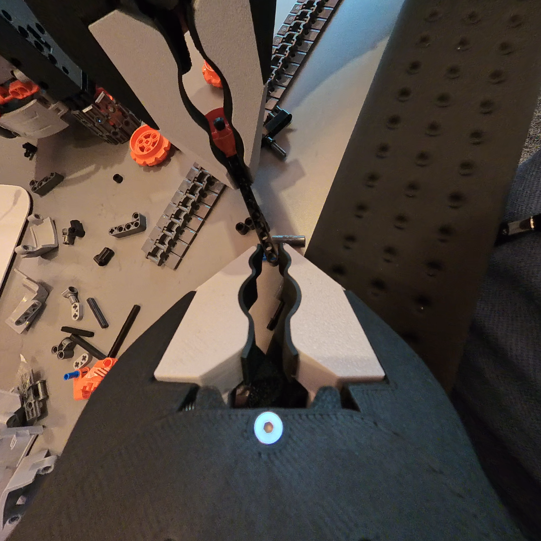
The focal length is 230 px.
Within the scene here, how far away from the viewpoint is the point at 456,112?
0.466 ft

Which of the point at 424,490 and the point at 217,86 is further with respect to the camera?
the point at 217,86

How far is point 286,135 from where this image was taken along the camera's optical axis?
7.42 inches

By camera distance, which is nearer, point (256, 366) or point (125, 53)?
point (125, 53)

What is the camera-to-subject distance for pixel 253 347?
0.076 meters

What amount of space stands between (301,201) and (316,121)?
0.070 m

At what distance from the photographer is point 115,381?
0.062 m

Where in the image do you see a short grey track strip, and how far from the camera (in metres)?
(184, 216), 0.186 metres

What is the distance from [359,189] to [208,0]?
0.372 ft

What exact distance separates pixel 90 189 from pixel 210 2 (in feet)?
0.667

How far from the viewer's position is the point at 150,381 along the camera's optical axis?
0.062 meters

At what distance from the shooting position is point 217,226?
0.610ft

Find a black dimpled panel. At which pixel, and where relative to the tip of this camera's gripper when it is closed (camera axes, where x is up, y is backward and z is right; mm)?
[424, 146], offset (62, 10, 96)

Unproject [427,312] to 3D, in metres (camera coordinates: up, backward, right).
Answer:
(-0.023, -0.125, 0.087)

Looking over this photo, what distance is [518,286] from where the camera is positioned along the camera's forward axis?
5.42 inches

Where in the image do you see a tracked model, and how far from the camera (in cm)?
[44,88], 17.1 cm

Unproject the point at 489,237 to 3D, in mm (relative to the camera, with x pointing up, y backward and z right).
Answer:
(18, -126, 121)

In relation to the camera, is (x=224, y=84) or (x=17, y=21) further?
(x=17, y=21)

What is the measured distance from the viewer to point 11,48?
0.483 feet

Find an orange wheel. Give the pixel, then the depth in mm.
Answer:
(149, 144), 204 mm

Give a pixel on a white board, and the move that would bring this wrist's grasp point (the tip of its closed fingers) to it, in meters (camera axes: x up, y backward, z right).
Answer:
(8, 222), offset (0.033, -0.081, -0.268)

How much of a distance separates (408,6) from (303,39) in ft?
0.263
